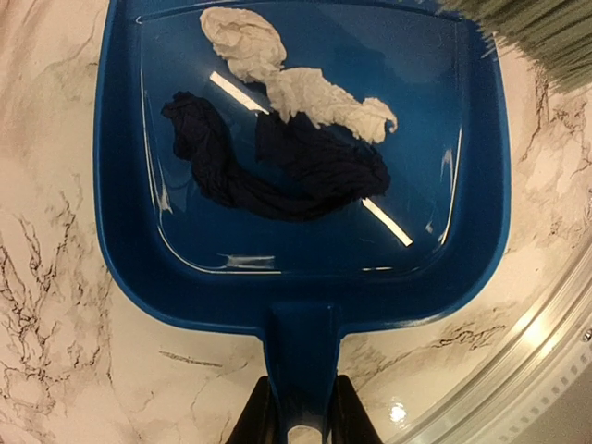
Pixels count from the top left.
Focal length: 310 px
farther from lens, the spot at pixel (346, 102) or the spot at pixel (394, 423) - The spot at pixel (394, 423)
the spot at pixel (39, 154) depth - 9.4 cm
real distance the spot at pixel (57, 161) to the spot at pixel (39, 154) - 1.1 cm
